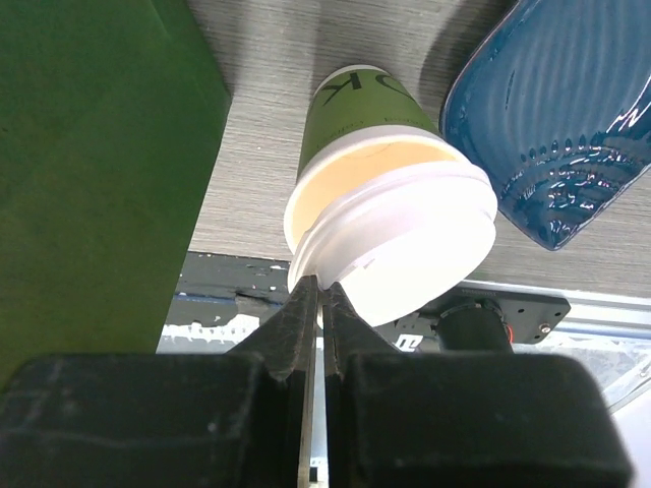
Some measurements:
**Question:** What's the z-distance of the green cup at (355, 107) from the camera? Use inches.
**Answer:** The green cup at (355, 107) sits about 7.0 inches away.

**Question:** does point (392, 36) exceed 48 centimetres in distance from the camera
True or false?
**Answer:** false

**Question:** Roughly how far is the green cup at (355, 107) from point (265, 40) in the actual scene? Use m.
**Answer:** That's roughly 0.089 metres.

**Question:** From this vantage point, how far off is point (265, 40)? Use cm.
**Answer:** That's 22.7 centimetres.

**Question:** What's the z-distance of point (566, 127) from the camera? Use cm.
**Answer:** Roughly 25.4 centimetres.

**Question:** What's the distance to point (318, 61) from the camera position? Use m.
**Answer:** I'd say 0.236 metres.

